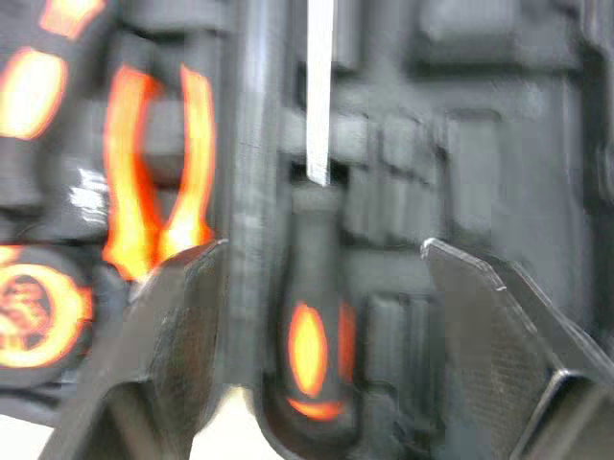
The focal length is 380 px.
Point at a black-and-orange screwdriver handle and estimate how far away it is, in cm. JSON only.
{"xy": [317, 335], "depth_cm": 14.3}
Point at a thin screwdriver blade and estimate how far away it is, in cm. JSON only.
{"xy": [318, 61], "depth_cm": 14.9}
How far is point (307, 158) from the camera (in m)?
0.149
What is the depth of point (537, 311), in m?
0.064
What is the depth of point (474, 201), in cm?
14.3
